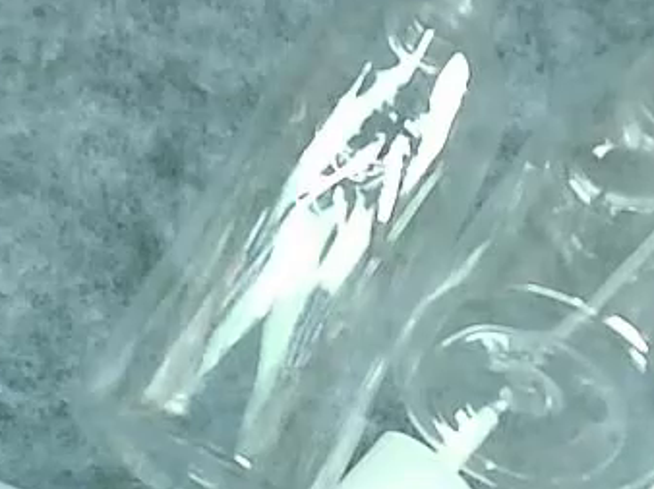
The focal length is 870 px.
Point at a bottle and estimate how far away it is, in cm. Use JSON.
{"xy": [235, 379], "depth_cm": 15.1}
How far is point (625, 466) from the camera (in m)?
0.167
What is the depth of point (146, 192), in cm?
15.7
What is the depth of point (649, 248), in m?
0.184
